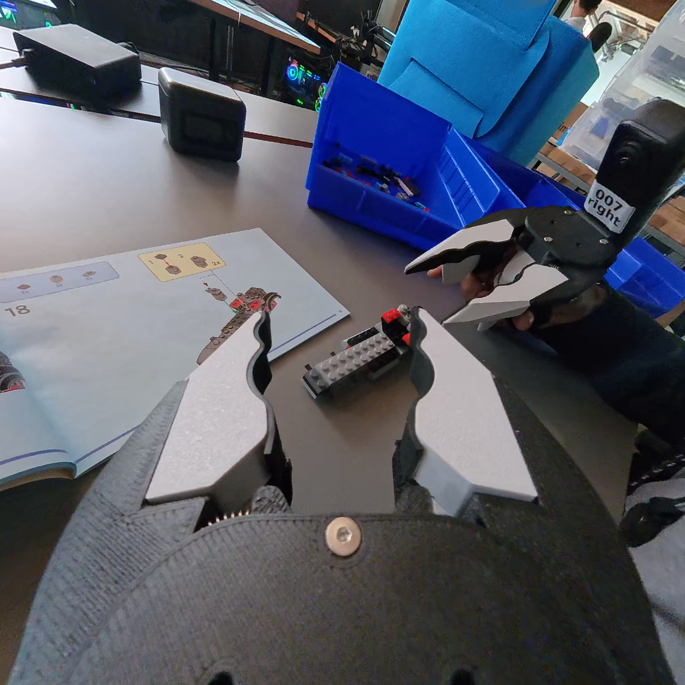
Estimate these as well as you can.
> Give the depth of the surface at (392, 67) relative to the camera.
569 millimetres
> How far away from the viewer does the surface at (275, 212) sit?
310 millimetres
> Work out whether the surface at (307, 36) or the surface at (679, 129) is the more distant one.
the surface at (307, 36)
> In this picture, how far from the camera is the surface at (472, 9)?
459 millimetres
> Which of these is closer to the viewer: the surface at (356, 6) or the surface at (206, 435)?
the surface at (206, 435)
